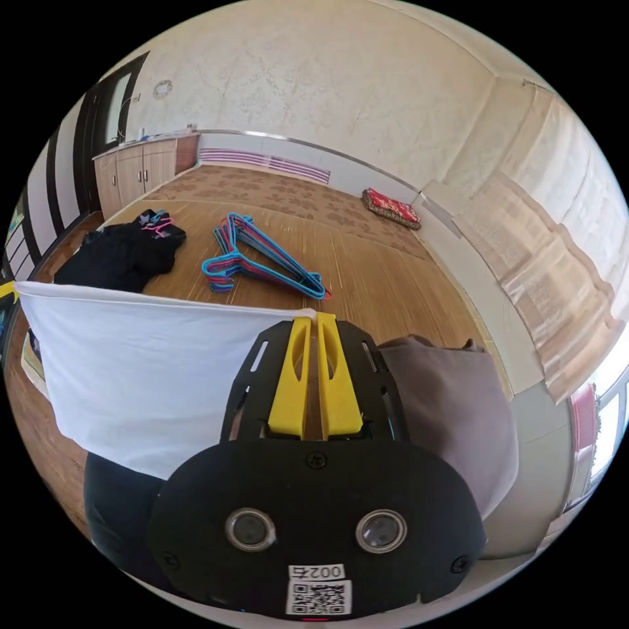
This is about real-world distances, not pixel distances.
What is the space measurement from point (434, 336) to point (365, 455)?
740 mm

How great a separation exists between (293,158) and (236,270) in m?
1.505

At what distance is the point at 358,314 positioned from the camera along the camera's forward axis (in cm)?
56.7

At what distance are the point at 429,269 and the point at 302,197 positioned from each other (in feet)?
3.154

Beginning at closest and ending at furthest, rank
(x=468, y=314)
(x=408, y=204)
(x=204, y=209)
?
1. (x=204, y=209)
2. (x=468, y=314)
3. (x=408, y=204)

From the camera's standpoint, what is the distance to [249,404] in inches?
2.52

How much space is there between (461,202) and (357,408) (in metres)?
1.903

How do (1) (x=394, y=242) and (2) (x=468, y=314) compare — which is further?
(1) (x=394, y=242)

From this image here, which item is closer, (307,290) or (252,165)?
(307,290)

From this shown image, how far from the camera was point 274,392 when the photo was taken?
2.74 inches

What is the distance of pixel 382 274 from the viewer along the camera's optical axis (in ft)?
2.527

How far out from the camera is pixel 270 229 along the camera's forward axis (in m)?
0.701

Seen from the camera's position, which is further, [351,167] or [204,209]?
[351,167]

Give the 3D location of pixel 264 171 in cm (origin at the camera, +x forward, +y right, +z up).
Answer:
(130.6, -46.9, 131.4)

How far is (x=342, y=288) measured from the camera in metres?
0.616

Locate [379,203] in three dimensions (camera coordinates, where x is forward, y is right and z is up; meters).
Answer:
(1.340, 0.533, 0.981)

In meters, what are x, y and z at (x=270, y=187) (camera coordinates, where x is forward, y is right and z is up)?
(1.073, -0.319, 0.918)

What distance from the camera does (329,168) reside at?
1.361 metres

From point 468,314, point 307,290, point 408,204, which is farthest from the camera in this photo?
point 408,204

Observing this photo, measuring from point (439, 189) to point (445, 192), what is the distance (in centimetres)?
12.2

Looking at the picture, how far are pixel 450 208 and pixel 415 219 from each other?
0.360m

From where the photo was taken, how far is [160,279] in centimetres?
39.9

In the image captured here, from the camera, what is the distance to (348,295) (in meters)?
0.605
